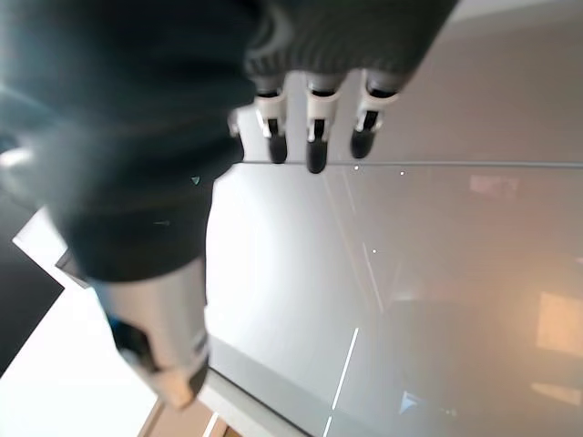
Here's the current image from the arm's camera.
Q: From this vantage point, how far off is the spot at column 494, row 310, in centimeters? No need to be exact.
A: It's roughly 27 centimeters from the lens.
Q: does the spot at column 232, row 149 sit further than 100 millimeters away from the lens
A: nope
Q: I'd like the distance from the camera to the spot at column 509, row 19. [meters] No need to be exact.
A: About 0.38 meters from the camera.
